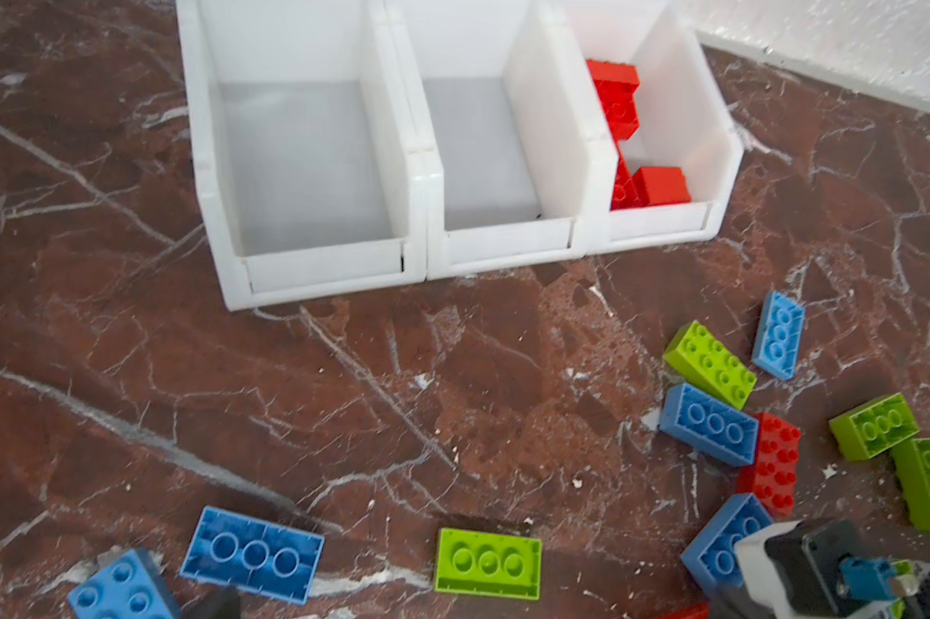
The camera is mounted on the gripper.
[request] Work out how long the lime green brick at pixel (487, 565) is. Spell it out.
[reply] Six centimetres
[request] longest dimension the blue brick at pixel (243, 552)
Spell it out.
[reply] Seven centimetres
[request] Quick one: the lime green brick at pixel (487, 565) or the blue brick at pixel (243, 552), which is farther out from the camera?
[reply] The lime green brick
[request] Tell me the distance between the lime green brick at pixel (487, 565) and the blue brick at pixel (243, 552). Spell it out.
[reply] Fourteen centimetres
